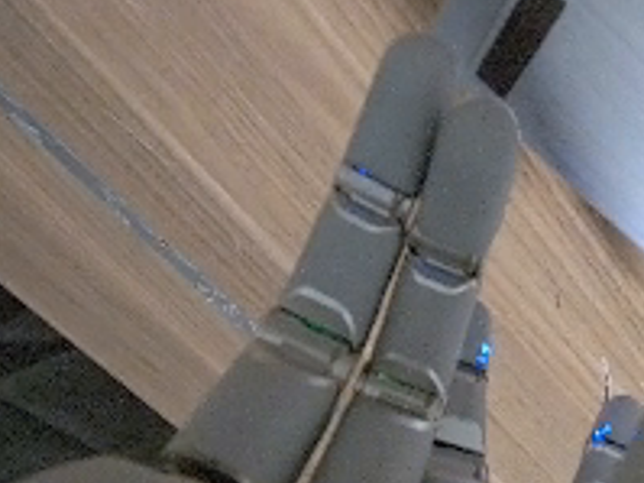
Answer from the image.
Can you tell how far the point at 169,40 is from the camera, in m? 0.29 meters.
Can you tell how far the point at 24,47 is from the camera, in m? 0.36 meters.
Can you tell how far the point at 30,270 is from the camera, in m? 0.56 meters.
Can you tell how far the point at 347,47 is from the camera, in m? 0.24 meters.
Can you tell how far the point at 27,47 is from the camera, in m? 0.36 meters.
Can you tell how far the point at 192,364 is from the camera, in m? 0.52 meters.
